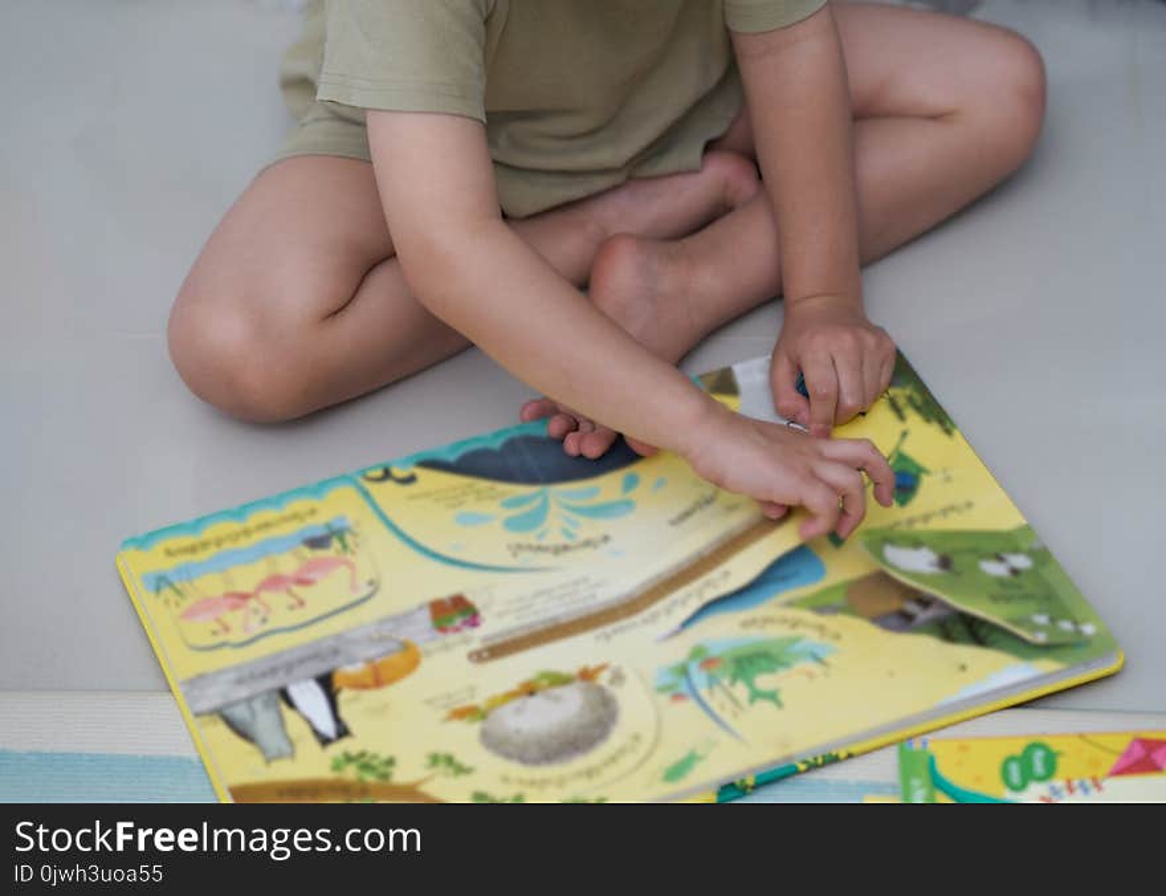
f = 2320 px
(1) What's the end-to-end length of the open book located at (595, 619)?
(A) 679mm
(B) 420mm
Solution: (B)
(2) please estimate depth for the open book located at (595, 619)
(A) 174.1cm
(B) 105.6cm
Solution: (B)
